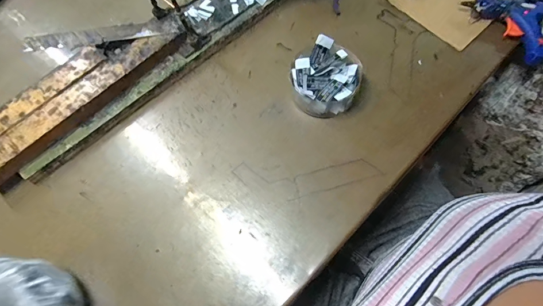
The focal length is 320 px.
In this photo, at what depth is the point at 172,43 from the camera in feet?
1.60

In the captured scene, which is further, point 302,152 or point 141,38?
point 141,38

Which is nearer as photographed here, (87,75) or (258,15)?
(87,75)

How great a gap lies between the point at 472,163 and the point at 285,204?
54.0 centimetres

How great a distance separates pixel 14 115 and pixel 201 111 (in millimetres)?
229

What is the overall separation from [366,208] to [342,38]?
0.878 ft

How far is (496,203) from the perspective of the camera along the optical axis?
23.0 cm

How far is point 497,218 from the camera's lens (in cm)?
21.8

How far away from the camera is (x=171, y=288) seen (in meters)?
0.38

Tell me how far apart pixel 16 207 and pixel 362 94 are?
48.0 cm

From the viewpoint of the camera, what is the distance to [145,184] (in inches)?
17.21

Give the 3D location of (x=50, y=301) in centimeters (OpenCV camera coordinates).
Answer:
(-22.1, 15.0, 34.0)

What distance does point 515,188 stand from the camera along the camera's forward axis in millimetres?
663

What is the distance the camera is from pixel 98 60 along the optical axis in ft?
1.54

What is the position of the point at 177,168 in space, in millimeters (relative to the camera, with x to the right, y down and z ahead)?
(-124, 22, 441)

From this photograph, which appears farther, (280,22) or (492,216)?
(280,22)

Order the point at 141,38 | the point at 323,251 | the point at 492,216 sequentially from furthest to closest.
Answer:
the point at 141,38, the point at 323,251, the point at 492,216

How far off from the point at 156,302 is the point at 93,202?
0.510ft

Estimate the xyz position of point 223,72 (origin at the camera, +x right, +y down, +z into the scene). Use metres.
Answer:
(-0.070, -0.120, 0.493)

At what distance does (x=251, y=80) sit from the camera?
487 millimetres

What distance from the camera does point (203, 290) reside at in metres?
0.37

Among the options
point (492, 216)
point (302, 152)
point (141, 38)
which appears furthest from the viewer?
point (141, 38)

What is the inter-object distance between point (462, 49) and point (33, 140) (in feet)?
1.98
